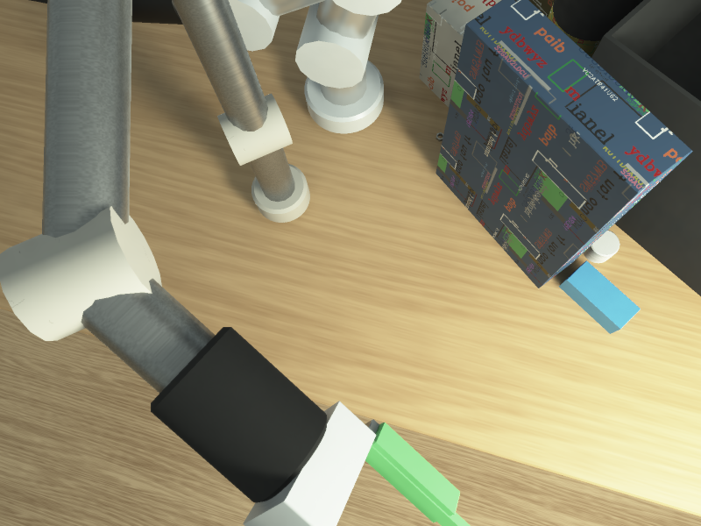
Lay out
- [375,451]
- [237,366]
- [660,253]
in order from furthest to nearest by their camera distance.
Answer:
[660,253], [375,451], [237,366]

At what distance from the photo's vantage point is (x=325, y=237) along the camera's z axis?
673mm

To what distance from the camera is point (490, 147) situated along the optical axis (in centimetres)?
53.1

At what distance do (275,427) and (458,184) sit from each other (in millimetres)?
453

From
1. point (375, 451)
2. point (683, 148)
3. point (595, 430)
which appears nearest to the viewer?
point (375, 451)

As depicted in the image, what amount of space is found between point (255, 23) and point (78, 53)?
33.7 centimetres

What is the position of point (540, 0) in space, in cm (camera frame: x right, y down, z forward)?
(24.7, -34.2, 71.5)

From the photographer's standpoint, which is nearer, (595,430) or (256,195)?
(595,430)

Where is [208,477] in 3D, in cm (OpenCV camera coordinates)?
(-30.5, 45.9, 117.6)

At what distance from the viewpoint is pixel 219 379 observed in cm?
26.2

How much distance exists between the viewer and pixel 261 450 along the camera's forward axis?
0.262 metres

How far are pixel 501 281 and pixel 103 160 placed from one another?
48.4cm

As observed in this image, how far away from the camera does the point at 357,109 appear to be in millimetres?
686

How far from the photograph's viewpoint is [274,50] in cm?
76.2

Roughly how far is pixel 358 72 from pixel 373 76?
0.108m

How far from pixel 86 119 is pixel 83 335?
116.1 cm

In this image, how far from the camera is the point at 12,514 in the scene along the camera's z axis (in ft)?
3.853

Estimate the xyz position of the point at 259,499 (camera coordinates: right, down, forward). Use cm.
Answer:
(-4.5, 11.7, 27.0)

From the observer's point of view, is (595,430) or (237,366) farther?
(595,430)

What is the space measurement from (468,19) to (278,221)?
0.315 meters

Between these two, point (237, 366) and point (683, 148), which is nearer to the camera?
point (237, 366)

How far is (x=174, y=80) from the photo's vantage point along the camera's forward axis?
75.6 cm

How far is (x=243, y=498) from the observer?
1159 millimetres
